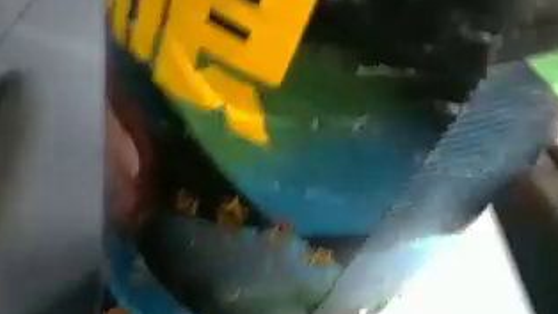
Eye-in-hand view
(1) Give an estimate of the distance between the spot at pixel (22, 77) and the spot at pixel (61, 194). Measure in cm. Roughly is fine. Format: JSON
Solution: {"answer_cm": 6}
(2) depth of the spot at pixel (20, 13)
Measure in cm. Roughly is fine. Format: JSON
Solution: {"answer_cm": 23}
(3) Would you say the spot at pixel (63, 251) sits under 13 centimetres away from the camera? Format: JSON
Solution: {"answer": false}
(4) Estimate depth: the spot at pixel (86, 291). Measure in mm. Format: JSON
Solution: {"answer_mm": 159}
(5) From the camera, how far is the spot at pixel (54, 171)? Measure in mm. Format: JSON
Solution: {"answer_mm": 183}
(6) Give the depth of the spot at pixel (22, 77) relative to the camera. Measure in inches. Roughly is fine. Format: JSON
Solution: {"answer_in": 8}
